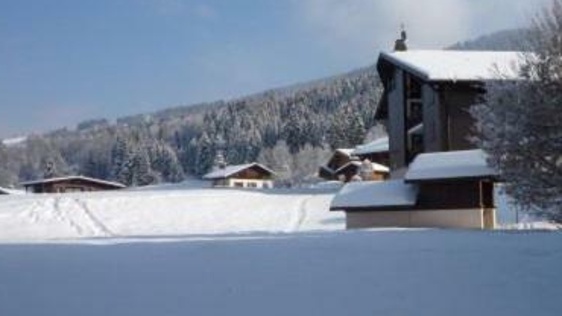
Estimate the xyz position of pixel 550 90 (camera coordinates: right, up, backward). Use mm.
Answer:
(8388, 2102, -16313)

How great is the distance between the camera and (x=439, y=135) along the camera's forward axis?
94.9 ft

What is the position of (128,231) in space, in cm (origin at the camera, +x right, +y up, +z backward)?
(-997, -489, -3810)

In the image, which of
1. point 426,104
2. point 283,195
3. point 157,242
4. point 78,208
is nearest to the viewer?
point 157,242

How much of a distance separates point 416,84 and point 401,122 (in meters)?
2.64

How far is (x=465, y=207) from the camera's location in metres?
23.8

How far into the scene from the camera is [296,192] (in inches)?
2471

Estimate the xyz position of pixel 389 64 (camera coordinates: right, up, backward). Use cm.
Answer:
(726, 621, -3603)

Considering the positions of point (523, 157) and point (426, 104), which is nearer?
point (523, 157)

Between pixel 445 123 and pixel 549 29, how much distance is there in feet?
35.9

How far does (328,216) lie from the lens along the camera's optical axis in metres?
42.3

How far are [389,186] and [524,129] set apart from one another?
35.2ft

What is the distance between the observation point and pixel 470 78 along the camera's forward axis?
27990 millimetres

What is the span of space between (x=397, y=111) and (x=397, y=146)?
7.72 ft

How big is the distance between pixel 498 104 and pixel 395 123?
1842 centimetres

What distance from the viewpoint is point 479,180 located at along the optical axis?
76.8 ft

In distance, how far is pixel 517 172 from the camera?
1667cm

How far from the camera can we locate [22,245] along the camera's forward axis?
15.4m

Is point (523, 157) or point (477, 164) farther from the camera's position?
point (477, 164)

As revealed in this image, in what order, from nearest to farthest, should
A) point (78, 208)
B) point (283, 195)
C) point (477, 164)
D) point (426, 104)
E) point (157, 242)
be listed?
point (157, 242), point (477, 164), point (426, 104), point (78, 208), point (283, 195)

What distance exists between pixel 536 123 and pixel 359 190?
1208 cm

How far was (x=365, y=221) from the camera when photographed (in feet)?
86.8

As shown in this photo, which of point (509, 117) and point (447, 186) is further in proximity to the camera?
point (447, 186)
